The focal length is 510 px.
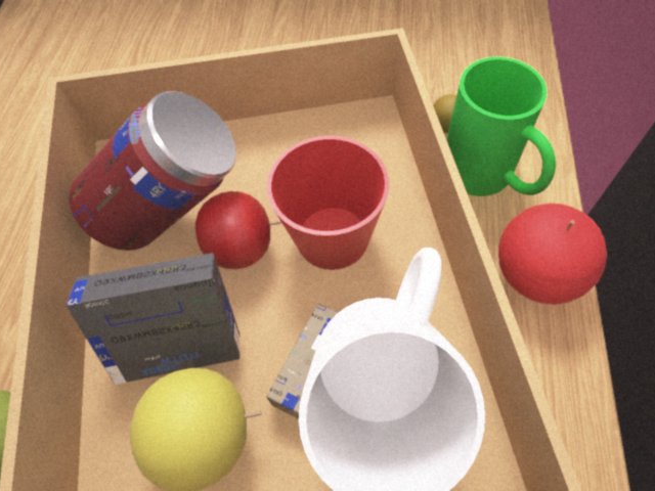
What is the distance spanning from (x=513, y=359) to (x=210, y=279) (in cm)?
19.4

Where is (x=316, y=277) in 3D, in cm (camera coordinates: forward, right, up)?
(41.0, -0.8, -2.6)

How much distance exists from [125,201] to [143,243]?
59 mm

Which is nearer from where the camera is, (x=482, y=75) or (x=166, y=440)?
(x=166, y=440)

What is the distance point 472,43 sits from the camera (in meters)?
0.541

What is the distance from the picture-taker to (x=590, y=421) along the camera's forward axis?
0.346 metres

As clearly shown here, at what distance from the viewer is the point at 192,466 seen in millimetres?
290

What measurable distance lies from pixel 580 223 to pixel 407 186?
152 mm

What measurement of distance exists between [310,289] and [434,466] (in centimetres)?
19.1

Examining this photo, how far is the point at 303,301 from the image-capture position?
1.313ft

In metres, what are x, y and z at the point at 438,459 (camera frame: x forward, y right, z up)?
(0.242, 0.054, -0.103)

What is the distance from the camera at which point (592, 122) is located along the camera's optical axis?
1.451 metres

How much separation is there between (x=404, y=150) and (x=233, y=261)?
0.636 feet

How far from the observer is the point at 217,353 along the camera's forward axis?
0.363 meters

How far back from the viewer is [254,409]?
14.24 inches

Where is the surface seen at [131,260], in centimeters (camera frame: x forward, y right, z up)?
(42.7, -16.0, -1.2)

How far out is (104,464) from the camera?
1.148 feet

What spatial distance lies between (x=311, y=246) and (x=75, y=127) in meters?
0.244

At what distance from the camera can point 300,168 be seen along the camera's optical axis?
39.3cm
